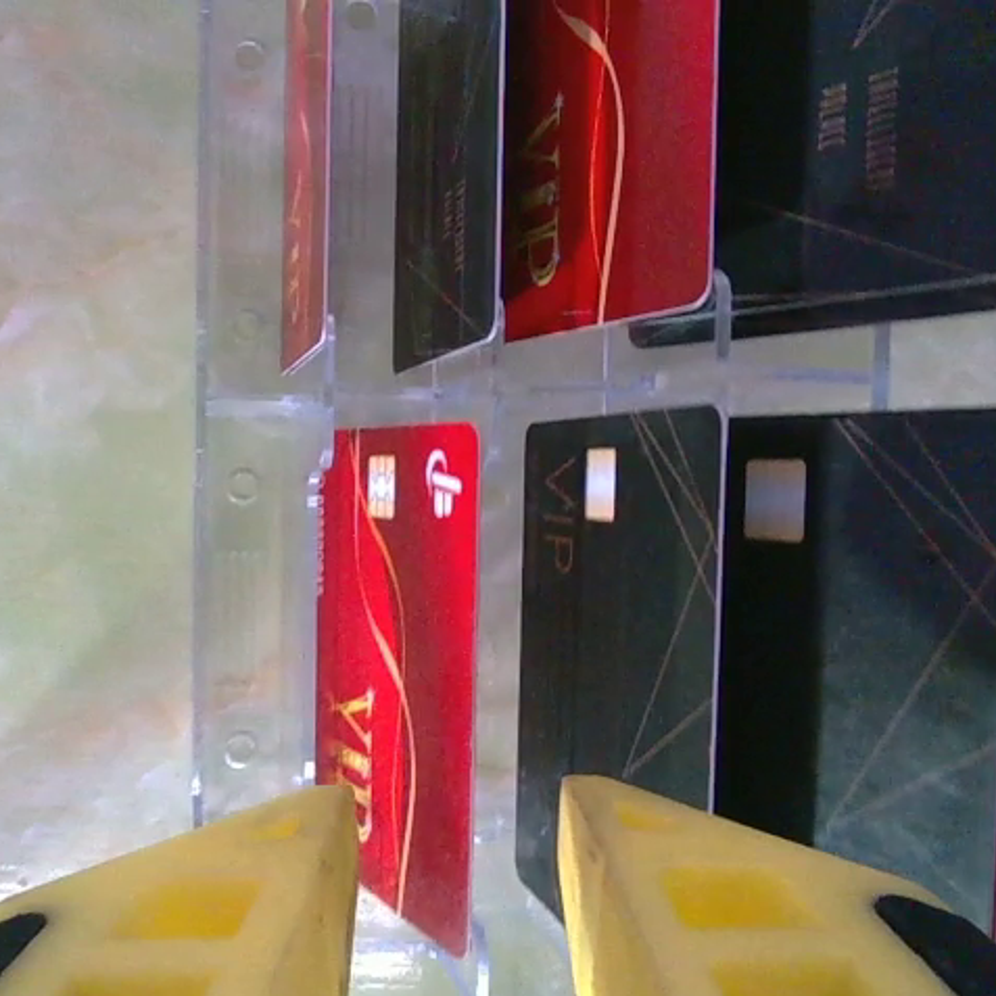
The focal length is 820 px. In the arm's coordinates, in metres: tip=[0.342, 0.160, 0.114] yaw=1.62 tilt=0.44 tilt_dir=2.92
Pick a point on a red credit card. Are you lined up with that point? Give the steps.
Red credit card: pixel (612, 82)
Where the gripper would land: (428, 725)
Gap right in the picture ≈ 0.029 m
Gap up in the picture ≈ 0.097 m
Picture right, in the arm's axes = (cos(yaw), sin(yaw)) = (cos(1.62), sin(1.62)) = (-0.049, 0.999)
Picture up, in the arm's axes = (-sin(yaw), cos(yaw)) = (-0.999, -0.049)
Move = gap right × picture right + gap up × picture up = 0.029 × (-0.049, 0.999) + 0.097 × (-0.999, -0.049) = (-0.098, 0.024) m
Goal = tip + move = (0.342, 0.160) + (-0.098, 0.024) = (0.244, 0.184) m
Distance to move = √((-0.098)² + 0.024²) = 0.101 m
Lined up (within 0.02 m)? 0.101 ≥ 0.02, so no
